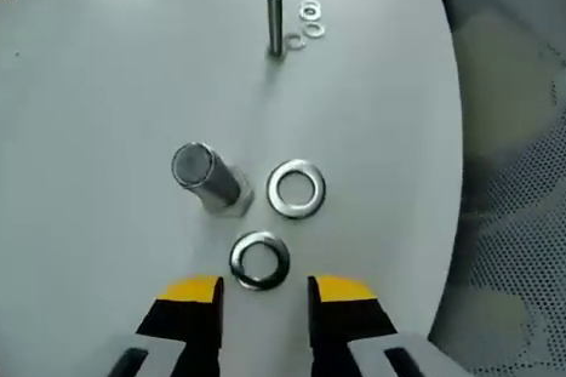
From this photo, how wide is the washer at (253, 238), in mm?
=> 36 mm
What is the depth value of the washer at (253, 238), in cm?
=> 15.5 cm
